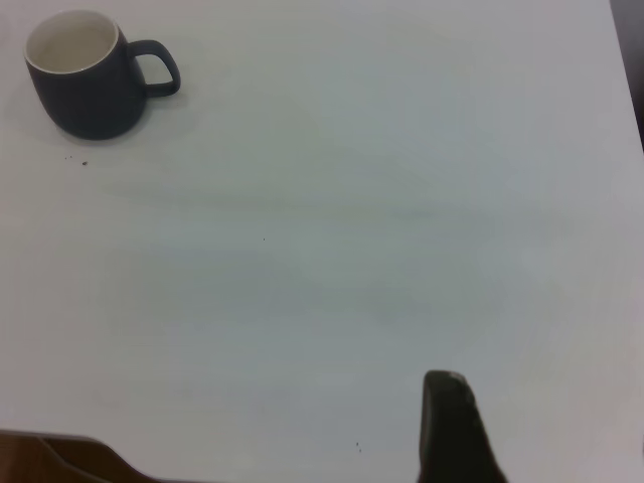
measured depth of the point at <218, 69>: 60.9 cm
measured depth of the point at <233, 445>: 44.2 cm
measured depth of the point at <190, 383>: 46.4 cm
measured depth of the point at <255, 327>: 48.3 cm
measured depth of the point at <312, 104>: 58.8 cm
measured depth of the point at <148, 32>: 63.3 cm
